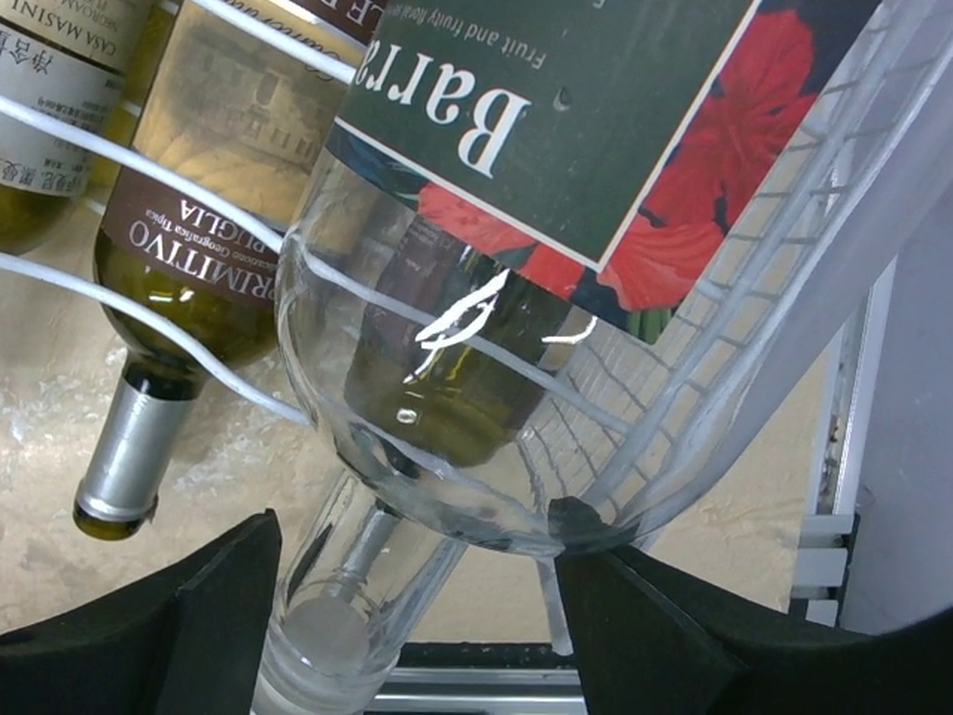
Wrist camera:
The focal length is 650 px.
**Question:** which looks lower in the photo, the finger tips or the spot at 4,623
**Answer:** The spot at 4,623.

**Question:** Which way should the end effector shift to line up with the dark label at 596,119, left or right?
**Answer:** Right.

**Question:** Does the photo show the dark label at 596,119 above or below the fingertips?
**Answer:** Above.

